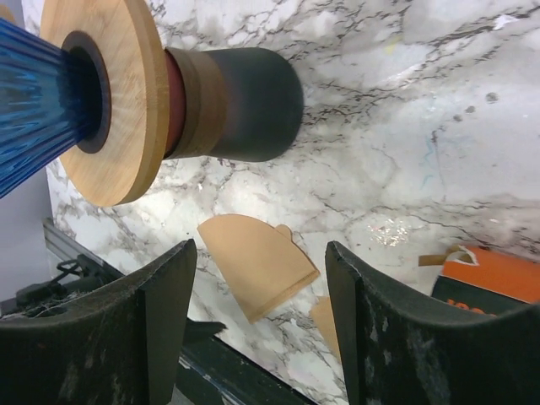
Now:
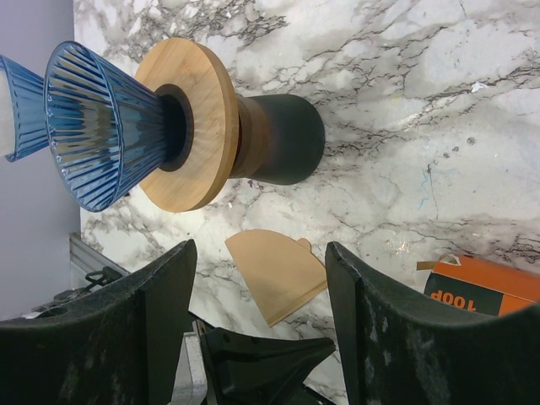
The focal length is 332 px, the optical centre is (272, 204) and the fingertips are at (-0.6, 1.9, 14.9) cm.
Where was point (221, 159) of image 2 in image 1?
[146, 135]
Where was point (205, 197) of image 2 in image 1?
[135, 187]
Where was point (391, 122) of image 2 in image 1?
[385, 78]
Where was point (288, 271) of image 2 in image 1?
[268, 263]
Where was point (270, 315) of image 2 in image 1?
[251, 311]
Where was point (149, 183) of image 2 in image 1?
[74, 168]
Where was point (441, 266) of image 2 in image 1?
[453, 266]
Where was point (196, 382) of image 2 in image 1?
out of view
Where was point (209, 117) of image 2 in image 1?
[126, 75]
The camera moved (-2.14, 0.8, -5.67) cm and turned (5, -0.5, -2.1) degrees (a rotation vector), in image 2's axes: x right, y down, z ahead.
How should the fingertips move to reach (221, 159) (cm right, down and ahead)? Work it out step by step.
Match in image 1: (146, 135)
Lens distortion: small
Corrected for the turn = (146, 135) rotated by (-5, 0.5, 2.1) degrees = (153, 161)
Disparity in x = 153 - 221 = -68 px
Pixels from centre = 153 - 272 = -119 px
Depth = (focal length · move right - pixels from centre · move ahead) / disparity = (332 · (-2.14) - (-119) · (-5.67)) / (-68) = (-710.48 - 674.73) / (-68) = -1385.21 / (-68) = 20.4 cm
Right of the camera = (x - centre x) · depth / focal length = (221 - 272) · 20.4 / 332 = -3.1 cm
Down from the camera = (y - centre y) · depth / focal length = (159 - 204) · 20.4 / 332 = -2.8 cm
From the fingertips = (right, down, depth) - fingertips = (-3.1, -2.8, 20.4) - (-0.6, 1.9, 14.9) = (-2.5, -4.7, 5.5) cm
Would the fingertips close on that exact spot? no
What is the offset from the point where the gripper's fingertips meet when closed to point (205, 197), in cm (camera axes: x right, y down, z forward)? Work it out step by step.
Match in image 1: (135, 187)
Lens distortion: small
Corrected for the turn = (135, 187) rotated by (-5, 0.5, 2.1) degrees = (139, 211)
Disparity in x = 139 - 205 = -66 px
Pixels from centre = 139 - 272 = -133 px
Depth = (focal length · move right - pixels from centre · move ahead) / disparity = (332 · (-2.14) - (-133) · (-5.67)) / (-66) = (-710.48 - 754.11) / (-66) = -1464.59 / (-66) = 22.2 cm
Right of the camera = (x - centre x) · depth / focal length = (205 - 272) · 22.2 / 332 = -4.5 cm
Down from the camera = (y - centre y) · depth / focal length = (197 - 204) · 22.2 / 332 = -0.5 cm
From the fingertips = (right, down, depth) - fingertips = (-4.5, -0.5, 22.2) - (-0.6, 1.9, 14.9) = (-3.9, -2.4, 7.3) cm
Would the fingertips close on that exact spot? no
